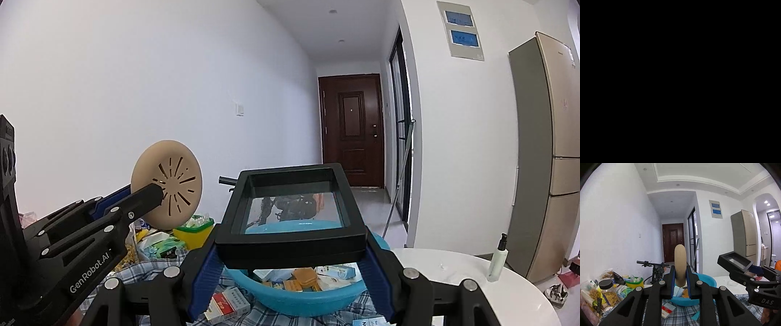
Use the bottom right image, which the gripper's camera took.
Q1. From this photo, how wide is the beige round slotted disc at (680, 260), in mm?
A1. 18 millimetres

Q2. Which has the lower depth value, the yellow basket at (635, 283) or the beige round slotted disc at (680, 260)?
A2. The nearer one is the beige round slotted disc.

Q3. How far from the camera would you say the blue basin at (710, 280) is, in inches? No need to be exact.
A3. Depth: 17 inches.

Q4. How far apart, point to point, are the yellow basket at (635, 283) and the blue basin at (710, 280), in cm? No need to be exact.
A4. roughly 51 centimetres

